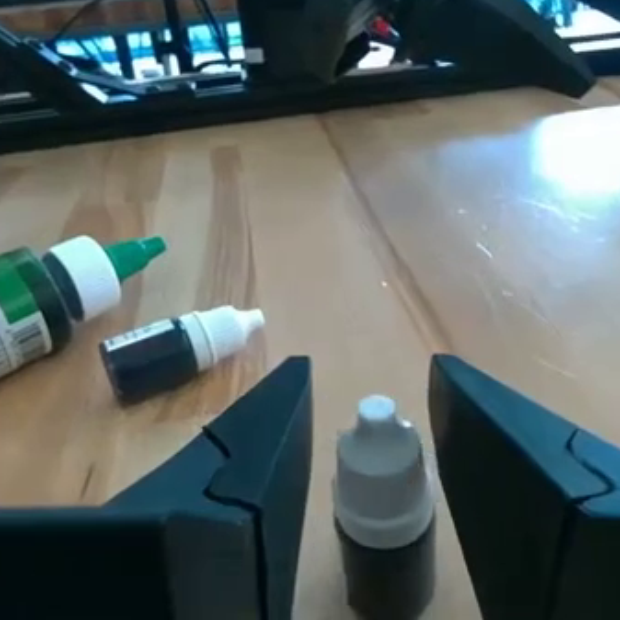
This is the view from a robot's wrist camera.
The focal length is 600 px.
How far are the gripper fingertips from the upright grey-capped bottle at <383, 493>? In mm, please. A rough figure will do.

Approx. 20 millimetres

